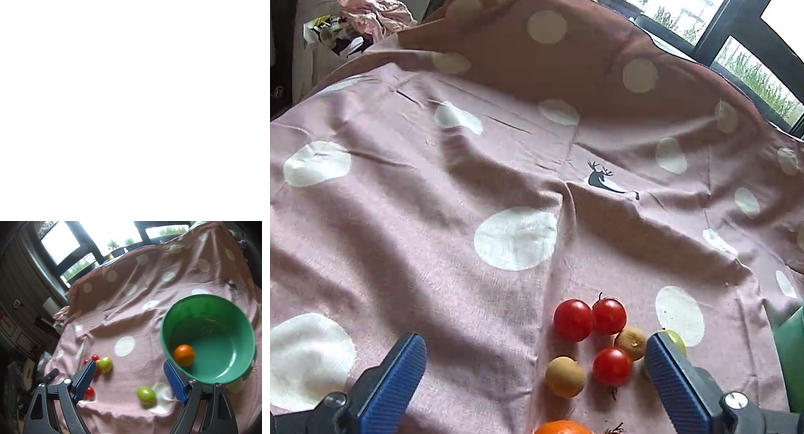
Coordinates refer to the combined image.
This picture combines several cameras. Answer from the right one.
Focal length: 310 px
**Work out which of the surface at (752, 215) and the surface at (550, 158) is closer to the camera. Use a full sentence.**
Of the surface at (752, 215) and the surface at (550, 158), the one in front from the camera's view is the surface at (550, 158).

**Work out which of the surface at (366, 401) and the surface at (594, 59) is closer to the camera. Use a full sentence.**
Of the surface at (366, 401) and the surface at (594, 59), the one in front from the camera's view is the surface at (366, 401).

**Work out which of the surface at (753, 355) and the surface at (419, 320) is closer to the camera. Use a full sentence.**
Of the surface at (753, 355) and the surface at (419, 320), the one in front from the camera's view is the surface at (419, 320).

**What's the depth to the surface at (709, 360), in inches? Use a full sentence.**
The surface at (709, 360) appears at a camera distance of 9.5 inches.

